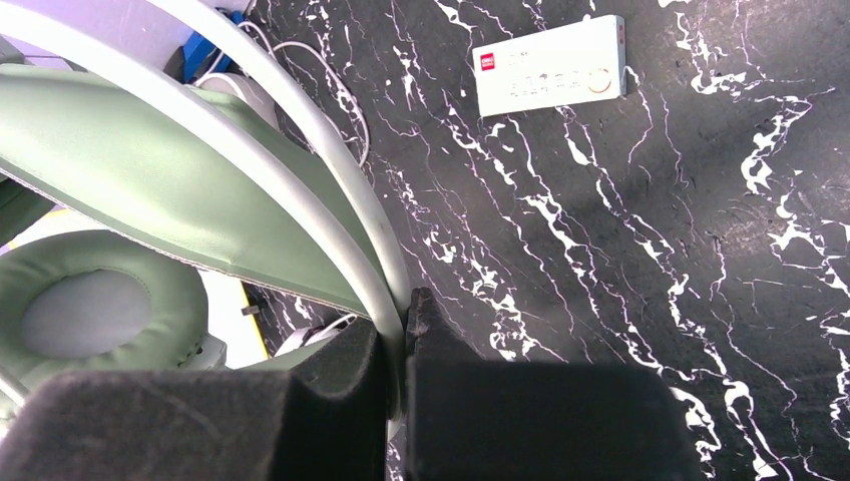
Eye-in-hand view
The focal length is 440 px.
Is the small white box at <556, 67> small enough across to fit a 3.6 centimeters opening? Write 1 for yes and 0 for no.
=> 0
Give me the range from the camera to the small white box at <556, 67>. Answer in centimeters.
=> Roughly 32.5 centimeters.
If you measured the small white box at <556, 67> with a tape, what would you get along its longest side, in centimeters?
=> Roughly 11.3 centimeters.
